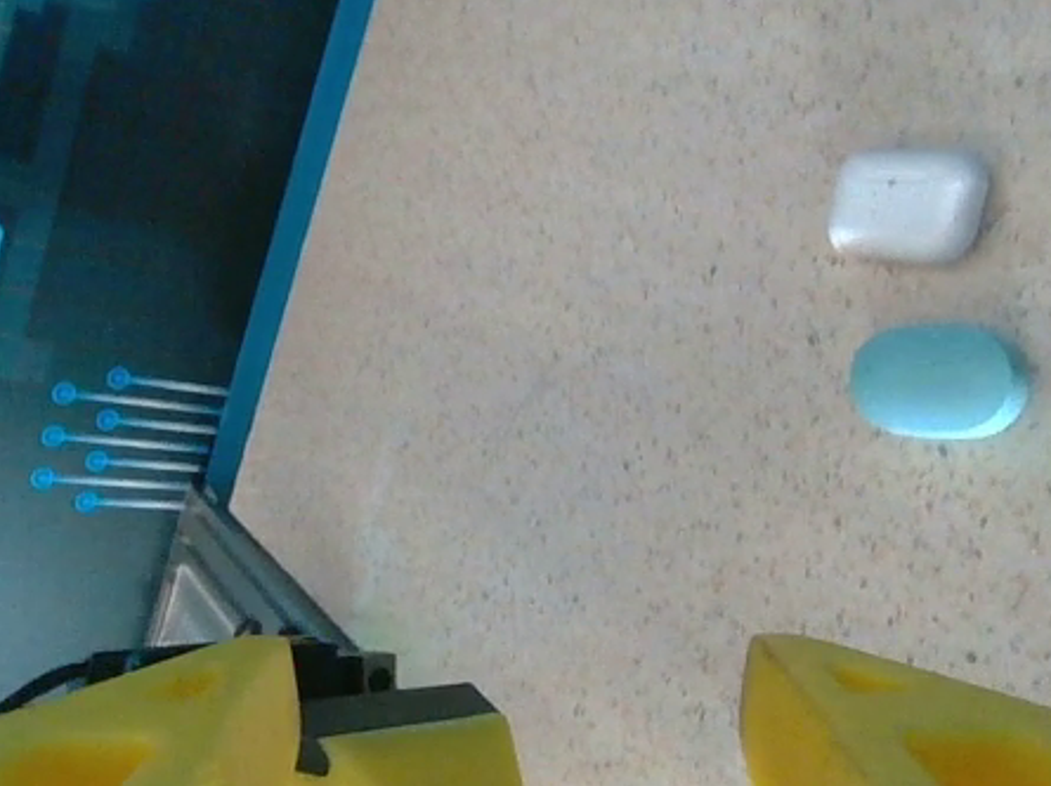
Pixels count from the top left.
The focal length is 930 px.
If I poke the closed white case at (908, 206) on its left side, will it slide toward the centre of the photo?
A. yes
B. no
B
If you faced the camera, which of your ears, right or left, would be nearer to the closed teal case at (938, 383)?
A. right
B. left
B
